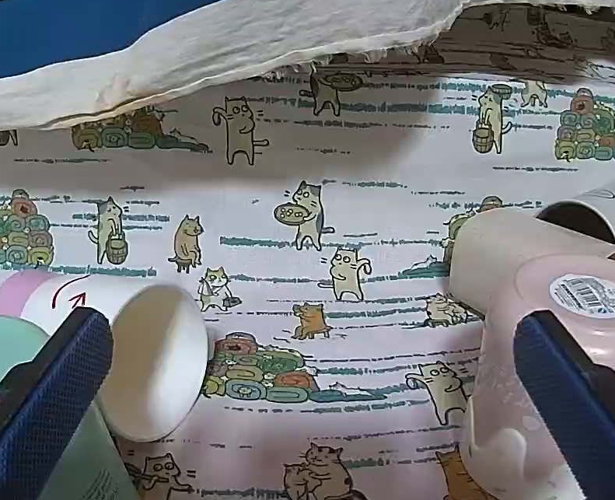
Find the distance between the spot at (193, 241) and the camera. [inches]
Answer: ~14.3 inches
the depth at the spot at (255, 176) in inches?
Answer: ~14.1 inches
What is the depth value of the spot at (156, 449) in inches?
Answer: ~8.3 inches
what depth is the spot at (114, 22) at
[inches]
Answer: ~10.0 inches
